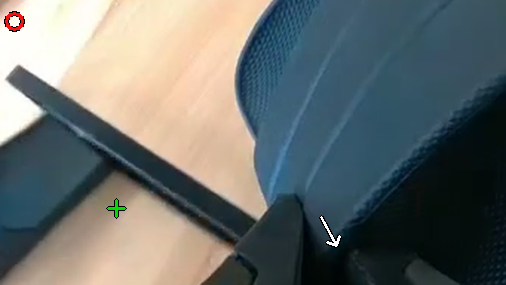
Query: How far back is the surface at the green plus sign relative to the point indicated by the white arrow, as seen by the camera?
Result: 34.1cm
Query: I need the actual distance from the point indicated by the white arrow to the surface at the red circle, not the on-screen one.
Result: 52.1cm
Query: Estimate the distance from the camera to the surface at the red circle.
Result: 50.5cm
